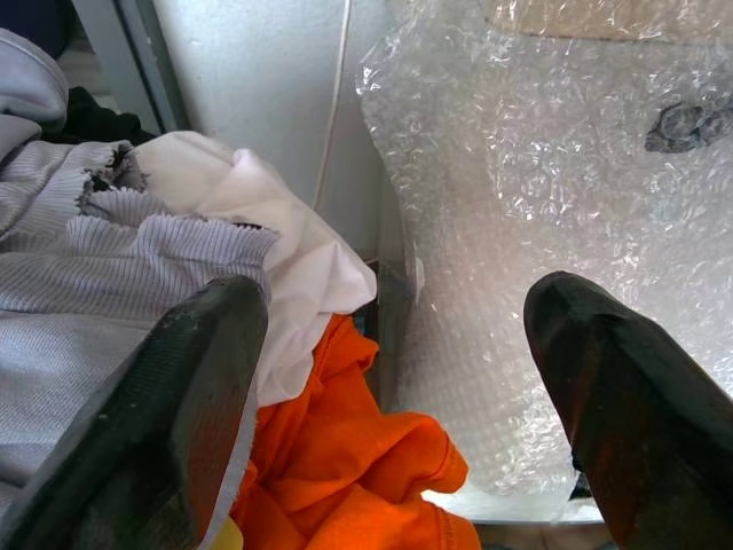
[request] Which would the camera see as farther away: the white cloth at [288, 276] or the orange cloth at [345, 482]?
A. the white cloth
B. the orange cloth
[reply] A. the white cloth
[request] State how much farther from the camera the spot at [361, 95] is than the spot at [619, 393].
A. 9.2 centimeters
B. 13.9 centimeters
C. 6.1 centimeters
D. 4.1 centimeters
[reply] B. 13.9 centimeters
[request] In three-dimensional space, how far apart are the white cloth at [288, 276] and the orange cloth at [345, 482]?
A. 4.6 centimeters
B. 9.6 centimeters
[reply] B. 9.6 centimeters
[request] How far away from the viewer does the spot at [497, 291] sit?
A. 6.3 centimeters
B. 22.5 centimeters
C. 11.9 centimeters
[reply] B. 22.5 centimeters
